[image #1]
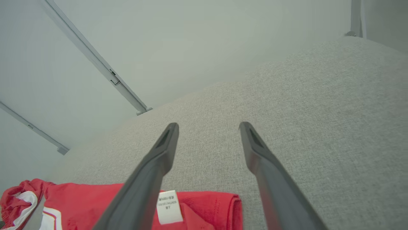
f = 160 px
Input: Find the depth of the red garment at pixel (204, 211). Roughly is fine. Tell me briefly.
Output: 0.16 m, roughly.
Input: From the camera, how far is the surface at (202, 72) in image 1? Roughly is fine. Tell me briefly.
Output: 0.66 m.
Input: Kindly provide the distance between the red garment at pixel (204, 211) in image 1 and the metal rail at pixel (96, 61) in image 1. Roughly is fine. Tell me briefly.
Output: approx 0.80 m
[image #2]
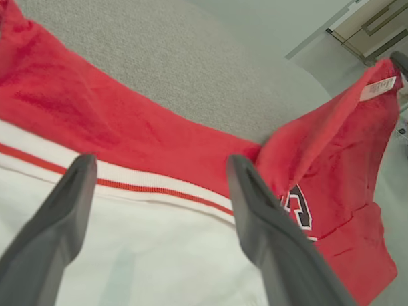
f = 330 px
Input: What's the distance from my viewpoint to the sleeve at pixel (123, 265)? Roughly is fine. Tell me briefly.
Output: Maybe 0.14 m.
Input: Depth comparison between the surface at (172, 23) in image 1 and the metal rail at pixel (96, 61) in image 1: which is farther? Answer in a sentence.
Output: That would be the metal rail at pixel (96, 61) in image 1.
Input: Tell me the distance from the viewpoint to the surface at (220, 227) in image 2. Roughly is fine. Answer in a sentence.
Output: I'd estimate 0.18 m.
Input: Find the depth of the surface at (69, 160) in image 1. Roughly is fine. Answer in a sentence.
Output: The depth is 0.50 m.
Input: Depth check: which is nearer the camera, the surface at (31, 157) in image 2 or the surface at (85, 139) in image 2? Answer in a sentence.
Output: I'd say the surface at (31, 157) in image 2.
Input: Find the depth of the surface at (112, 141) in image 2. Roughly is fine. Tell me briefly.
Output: Somewhere near 0.16 m.
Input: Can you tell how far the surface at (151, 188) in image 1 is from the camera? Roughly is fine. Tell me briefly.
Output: About 0.07 m from the camera.
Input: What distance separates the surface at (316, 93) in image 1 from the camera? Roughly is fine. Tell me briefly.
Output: Somewhere near 0.22 m.
